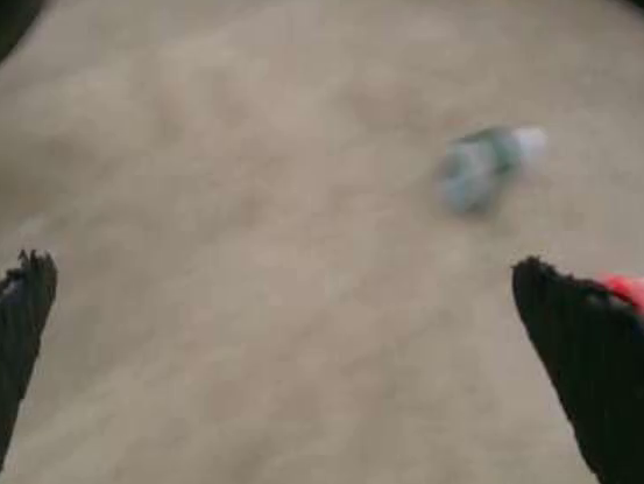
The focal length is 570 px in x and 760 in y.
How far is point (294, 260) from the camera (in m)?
0.567
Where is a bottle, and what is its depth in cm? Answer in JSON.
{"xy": [487, 156], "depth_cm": 64.2}
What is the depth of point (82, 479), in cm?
40.3
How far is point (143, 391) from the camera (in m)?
0.452
